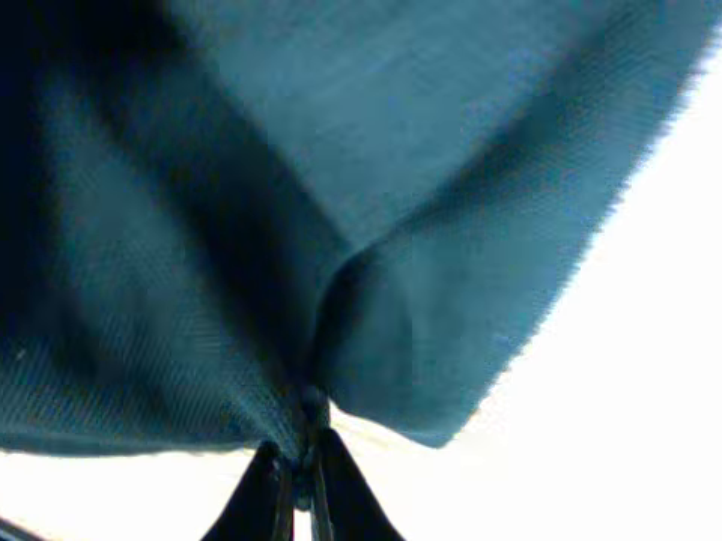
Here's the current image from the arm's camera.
the depth at the point at column 578, row 368 (cm)? Roughly is fine. Format: JSON
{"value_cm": 12}

How far would I have to move to get from the point at column 379, row 456 to the point at column 707, row 233 in a straight line (cm)? Roughly is fine. Format: JSON
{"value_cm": 10}

what depth is the dark fabric near column 211, row 226 at
Report lengths in cm. Roughly is fine. Format: JSON
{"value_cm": 11}

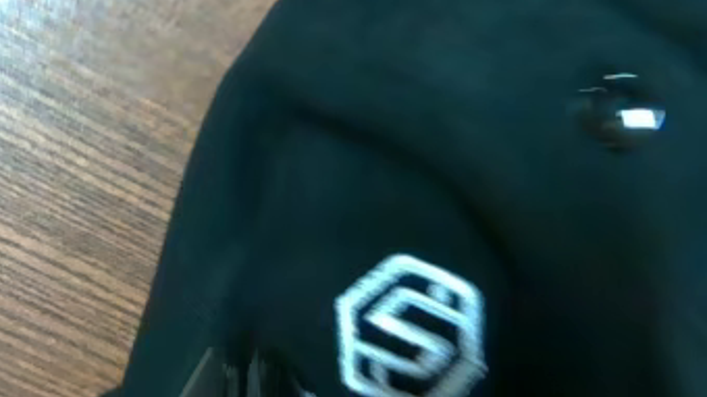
the depth at the point at column 267, row 325 (cm)? Roughly is fine. Format: JSON
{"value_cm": 13}

How far would I have to move to get from the point at column 154, row 44 to the white hexagon logo near column 410, row 331 in a straight line (cm)? Roughly is fine. Format: JSON
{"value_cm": 7}

what depth is the white hexagon logo near column 410, row 331 at
Report lengths in cm. Roughly is fine. Format: JSON
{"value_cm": 13}

